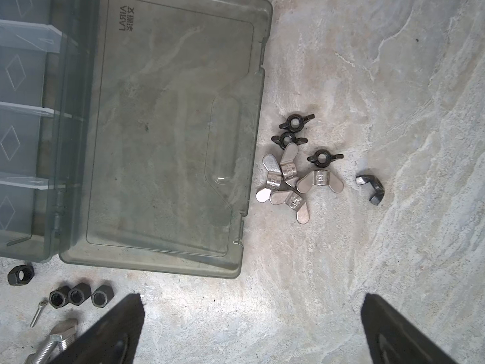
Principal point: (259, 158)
(1) Estimate the lid's position minus the fingertip point, component-wise along the camera axes x forward, y right, z up, in inches.
Solution: (7.0, -3.5, 5.6)
(2) the fingertips are the origin. camera axes are x forward, y right, z up. where is the thin screw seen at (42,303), in inches?
Solution: (7.5, -10.4, -3.9)
(3) How is the black nut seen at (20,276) positioned relative to the camera? Give its x, y, z in inches, where the axes are x forward, y right, z up.
Solution: (11.1, -11.4, -4.6)
